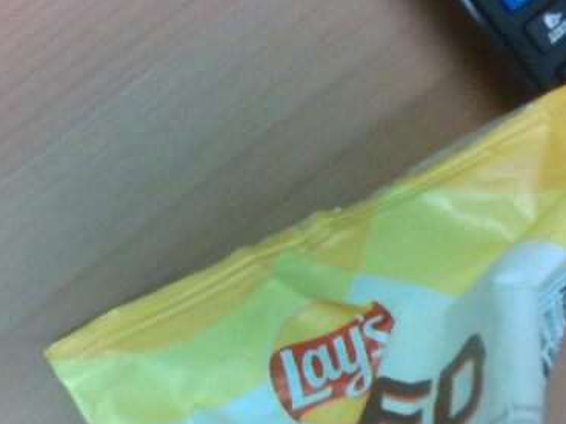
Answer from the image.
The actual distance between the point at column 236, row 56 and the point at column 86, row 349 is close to 74 mm.
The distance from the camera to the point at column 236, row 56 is 214 mm.
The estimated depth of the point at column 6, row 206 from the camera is 209 mm.
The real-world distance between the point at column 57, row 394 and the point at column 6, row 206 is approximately 44 mm.
